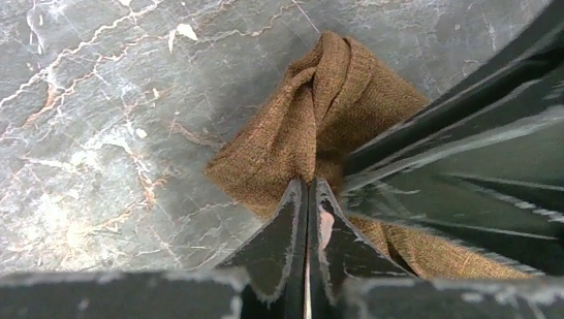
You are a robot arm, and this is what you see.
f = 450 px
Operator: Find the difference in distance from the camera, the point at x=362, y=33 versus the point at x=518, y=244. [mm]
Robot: 53 millimeters
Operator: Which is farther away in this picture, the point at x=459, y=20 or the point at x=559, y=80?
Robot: The point at x=459, y=20
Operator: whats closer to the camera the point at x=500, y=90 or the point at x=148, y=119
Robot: The point at x=500, y=90
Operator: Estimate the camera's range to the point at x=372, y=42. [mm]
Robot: 190 millimeters
